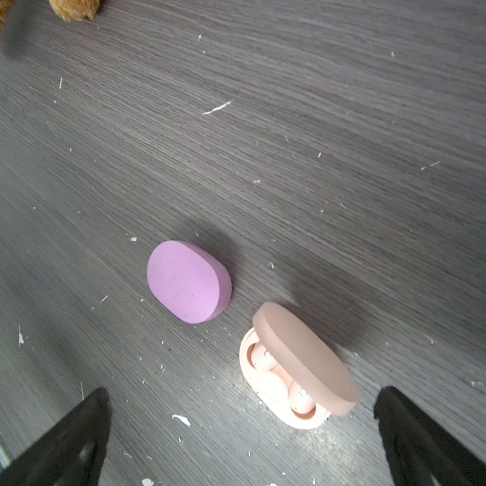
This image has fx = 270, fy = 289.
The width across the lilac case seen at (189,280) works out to 0.060 m.
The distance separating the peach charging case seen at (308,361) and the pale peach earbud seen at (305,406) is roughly 0.044 m.
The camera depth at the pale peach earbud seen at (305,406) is 0.145 m.
